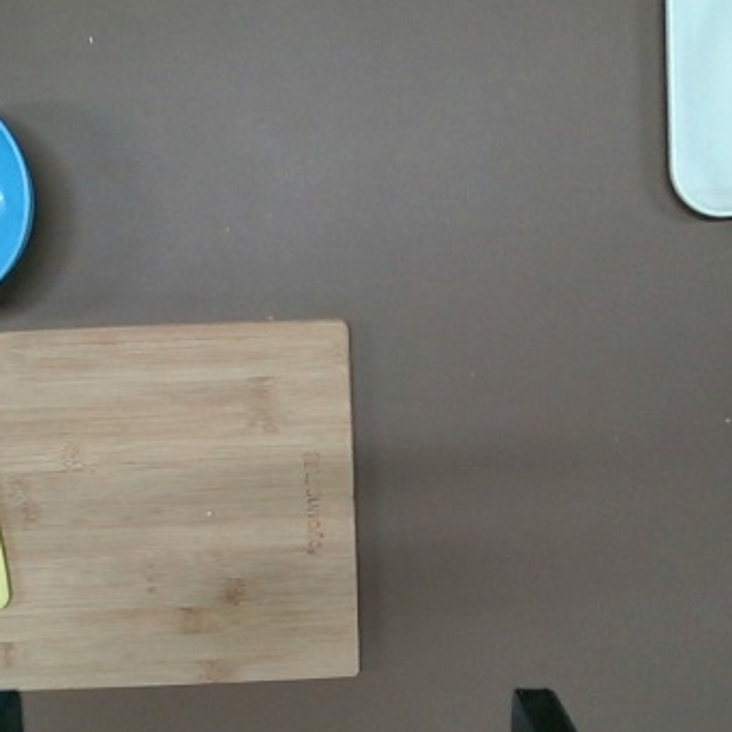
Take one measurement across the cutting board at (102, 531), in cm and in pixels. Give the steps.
Real size: about 23.6 cm
Edges: (95, 330), (109, 685)
Size in the image = sqrt((109 - 95)^2 + (685 - 330)^2) = 355 px
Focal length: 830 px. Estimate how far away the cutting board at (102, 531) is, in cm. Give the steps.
Depth = focal length * real size / size in the image = 830 * 23.6 / 355 = 55.2 cm
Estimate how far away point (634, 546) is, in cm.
56.2
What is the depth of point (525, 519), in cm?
55.8
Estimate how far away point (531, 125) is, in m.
0.527
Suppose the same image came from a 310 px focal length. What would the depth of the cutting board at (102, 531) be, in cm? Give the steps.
Depth = focal length * real size / size in the image = 310 * 23.6 / 355 = 20.6 cm
